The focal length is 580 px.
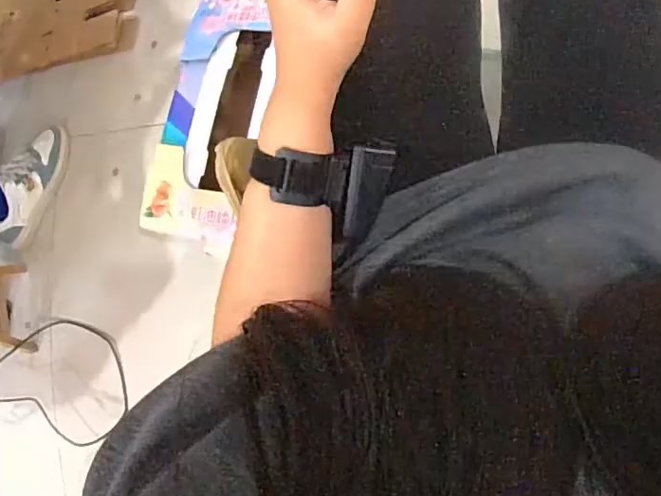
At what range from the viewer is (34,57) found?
1.164m

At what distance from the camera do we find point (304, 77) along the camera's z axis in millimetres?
354

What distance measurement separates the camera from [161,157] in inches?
33.98

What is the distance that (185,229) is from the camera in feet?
2.774

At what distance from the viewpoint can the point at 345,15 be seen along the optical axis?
326mm

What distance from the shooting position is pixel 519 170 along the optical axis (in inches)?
16.62

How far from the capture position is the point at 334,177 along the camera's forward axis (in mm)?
399
